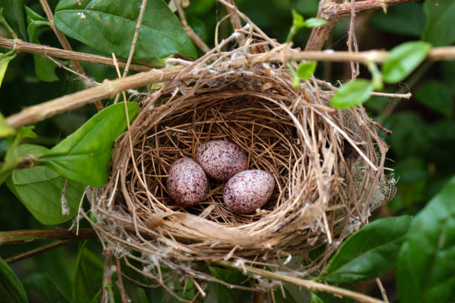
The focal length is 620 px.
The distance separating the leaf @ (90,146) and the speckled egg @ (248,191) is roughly 3.0 in.
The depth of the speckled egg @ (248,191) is 10.2 in.
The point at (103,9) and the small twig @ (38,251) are 3.9 in apart.
